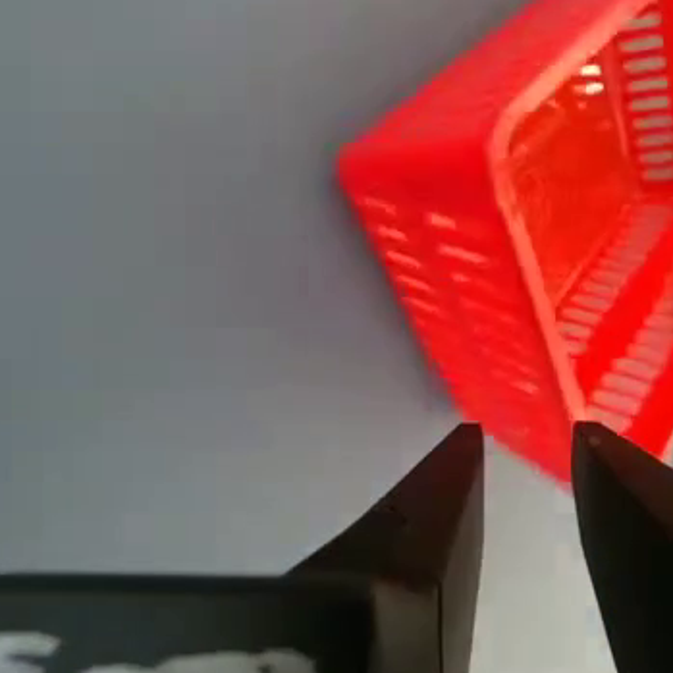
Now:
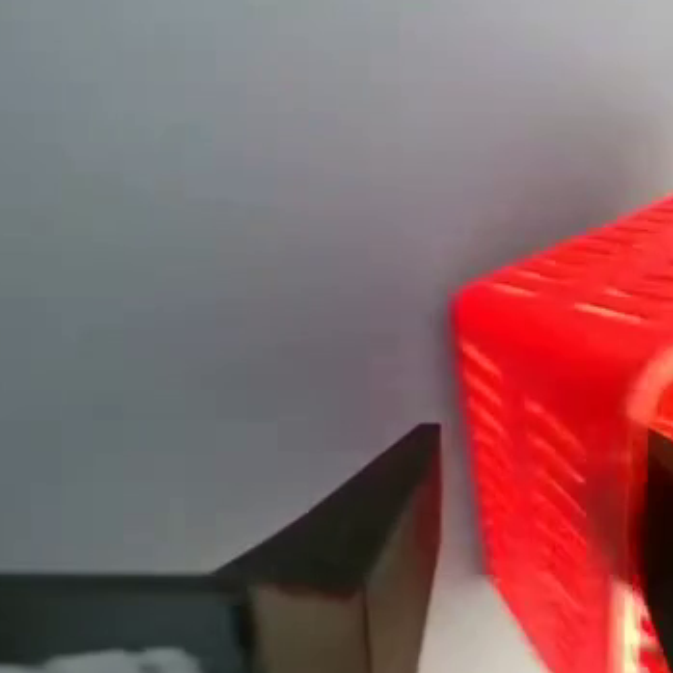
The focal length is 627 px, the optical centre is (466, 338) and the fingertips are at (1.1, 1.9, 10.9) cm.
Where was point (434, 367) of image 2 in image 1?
[337, 232]
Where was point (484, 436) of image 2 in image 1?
[404, 276]
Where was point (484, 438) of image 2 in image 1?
[404, 278]
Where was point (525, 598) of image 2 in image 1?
[489, 407]
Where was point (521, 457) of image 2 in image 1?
[439, 274]
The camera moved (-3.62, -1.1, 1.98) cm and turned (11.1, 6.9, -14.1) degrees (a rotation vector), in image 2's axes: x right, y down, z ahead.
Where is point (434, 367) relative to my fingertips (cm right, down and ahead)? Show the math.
In image 1: (337, 232)
Lens distortion: small
Corrected for the turn = (337, 232) rotated by (-11.1, -6.9, 14.1) degrees = (275, 314)
Shift in x = 275 - 434 = -159 px
Pixels from centre = 275 - 466 = -191 px
Depth = (focal length * move right - pixels from centre * move ahead) / shift = (627 * (-3.62) - (-191) * 1.98) / (-159) = (-2269.74 - (-378.18)) / (-159) = -1891.56 / (-159) = 11.9 cm
Right of the camera = (x - centre x) * depth / focal length = (434 - 466) * 11.9 / 627 = -0.6 cm
Down from the camera = (y - centre y) * depth / focal length = (367 - 338) * 11.9 / 627 = 0.6 cm
From the fingertips = (right, down, depth) - fingertips = (-0.6, 0.6, 11.9) - (1.1, 1.9, 10.9) = (-1.7, -1.3, 1.0) cm
Is that point where the fingertips would close? maybe
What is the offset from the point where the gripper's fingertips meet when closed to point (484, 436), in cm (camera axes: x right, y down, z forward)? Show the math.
In image 1: (404, 276)
Lens distortion: small
Corrected for the turn = (404, 276) rotated by (-11.1, -6.9, 14.1) degrees = (330, 374)
Shift in x = 330 - 484 = -154 px
Pixels from centre = 330 - 466 = -136 px
Depth = (focal length * move right - pixels from centre * move ahead) / shift = (627 * (-3.62) - (-136) * 1.98) / (-154) = (-2269.74 - (-269.28)) / (-154) = -2000.46 / (-154) = 13.0 cm
Right of the camera = (x - centre x) * depth / focal length = (484 - 466) * 13.0 / 627 = 0.4 cm
Down from the camera = (y - centre y) * depth / focal length = (436 - 338) * 13.0 / 627 = 2.0 cm
From the fingertips = (right, down, depth) - fingertips = (0.4, 2.0, 13.0) - (1.1, 1.9, 10.9) = (-0.7, 0.1, 2.1) cm
Is that point where the fingertips would close? no
